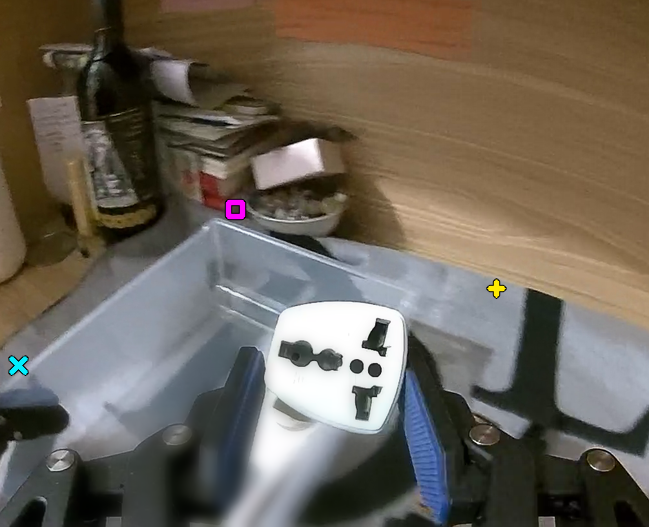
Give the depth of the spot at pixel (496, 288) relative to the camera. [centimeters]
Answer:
36.3 cm
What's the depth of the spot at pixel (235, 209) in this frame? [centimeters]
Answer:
41.0 cm
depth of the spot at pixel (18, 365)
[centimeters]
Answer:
25.5 cm
